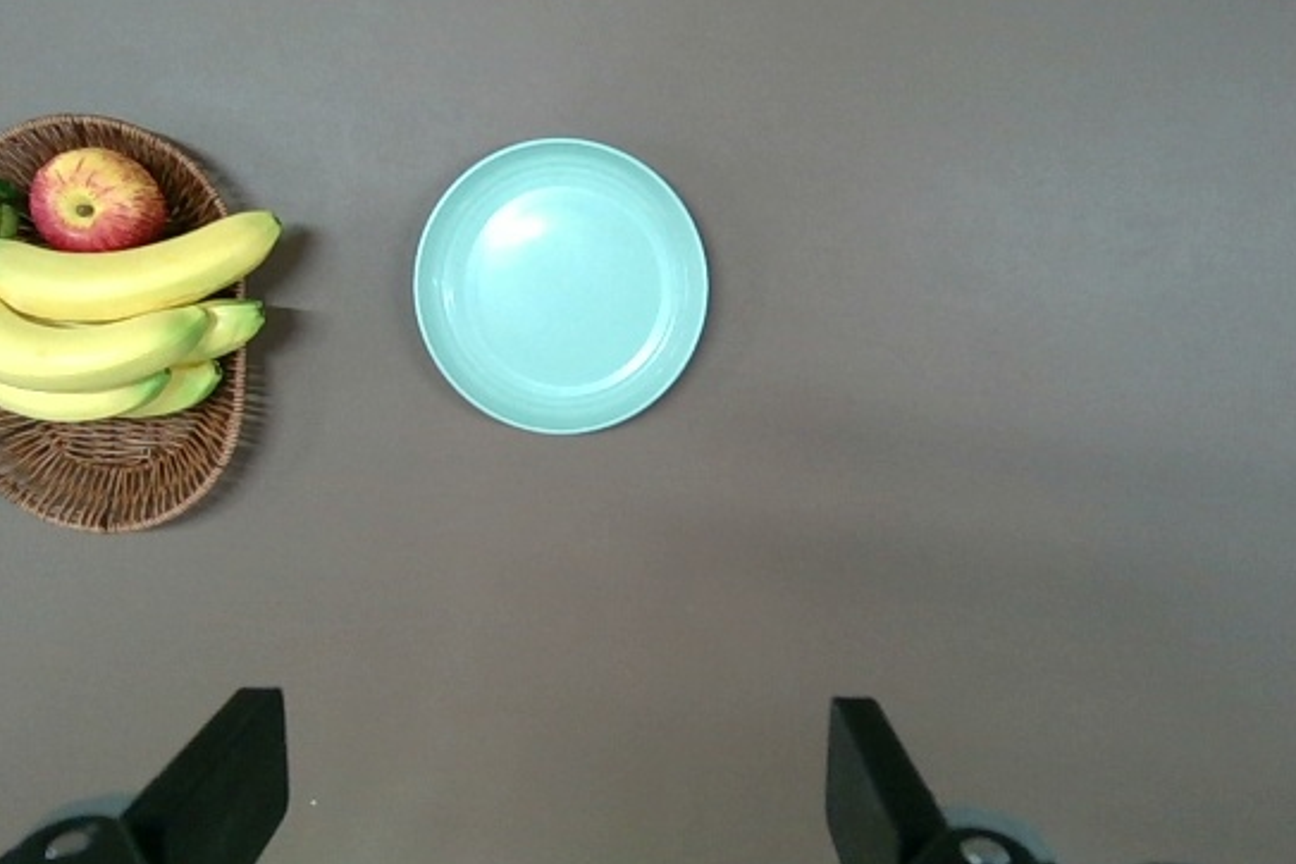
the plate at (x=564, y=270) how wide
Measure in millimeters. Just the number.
199
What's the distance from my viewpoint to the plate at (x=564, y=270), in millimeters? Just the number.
646
